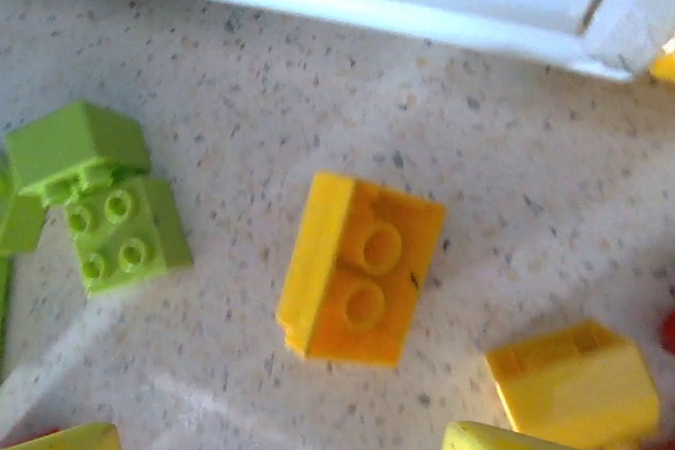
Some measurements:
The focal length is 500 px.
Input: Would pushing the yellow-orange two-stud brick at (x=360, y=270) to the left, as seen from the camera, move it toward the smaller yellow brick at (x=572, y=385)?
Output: No
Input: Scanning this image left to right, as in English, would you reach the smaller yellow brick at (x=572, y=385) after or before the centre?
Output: After
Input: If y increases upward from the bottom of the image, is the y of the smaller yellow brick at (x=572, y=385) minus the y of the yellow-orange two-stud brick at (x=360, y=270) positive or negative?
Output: Negative
